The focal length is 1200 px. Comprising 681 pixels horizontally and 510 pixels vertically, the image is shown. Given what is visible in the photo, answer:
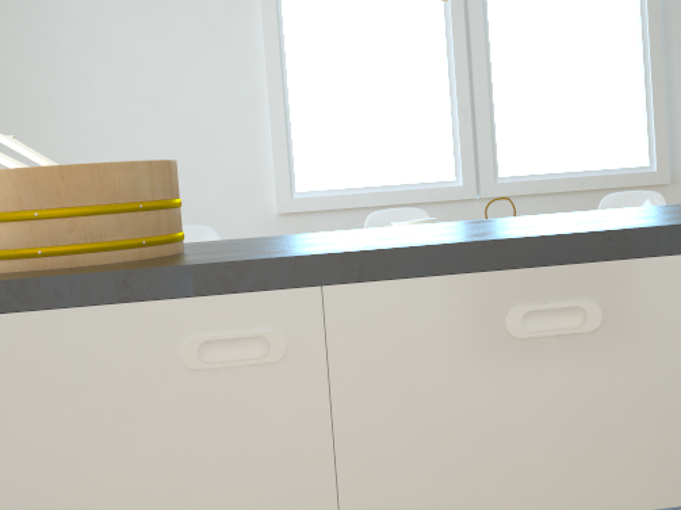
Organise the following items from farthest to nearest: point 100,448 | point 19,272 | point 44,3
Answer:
point 44,3
point 19,272
point 100,448

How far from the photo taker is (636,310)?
1.57 m

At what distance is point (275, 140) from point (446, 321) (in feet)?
13.0

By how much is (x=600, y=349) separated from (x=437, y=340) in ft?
0.72

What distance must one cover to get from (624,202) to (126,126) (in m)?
2.21

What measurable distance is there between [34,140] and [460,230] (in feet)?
12.7

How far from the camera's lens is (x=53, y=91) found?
5.34 metres

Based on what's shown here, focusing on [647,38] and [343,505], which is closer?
[343,505]

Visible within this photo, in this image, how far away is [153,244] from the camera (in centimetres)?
169

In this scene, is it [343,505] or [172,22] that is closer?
[343,505]

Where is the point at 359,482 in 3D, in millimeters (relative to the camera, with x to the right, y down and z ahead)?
(25, 291, 1532)

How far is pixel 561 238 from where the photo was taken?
5.08 feet

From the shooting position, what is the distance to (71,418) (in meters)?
1.48

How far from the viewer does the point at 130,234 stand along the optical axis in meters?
1.66

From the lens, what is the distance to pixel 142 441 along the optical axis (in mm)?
1494

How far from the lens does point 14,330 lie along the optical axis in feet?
4.81

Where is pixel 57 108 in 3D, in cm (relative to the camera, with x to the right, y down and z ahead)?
(-125, -65, 534)

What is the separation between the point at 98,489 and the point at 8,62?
4.14 meters

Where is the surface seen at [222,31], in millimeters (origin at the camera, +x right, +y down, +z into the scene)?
(-529, -1006, 5417)

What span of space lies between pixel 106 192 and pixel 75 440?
0.35 metres

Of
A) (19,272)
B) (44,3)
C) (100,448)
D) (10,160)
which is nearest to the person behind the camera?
(100,448)

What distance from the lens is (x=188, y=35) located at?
17.7 feet

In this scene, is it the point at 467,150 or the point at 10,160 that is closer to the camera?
the point at 10,160
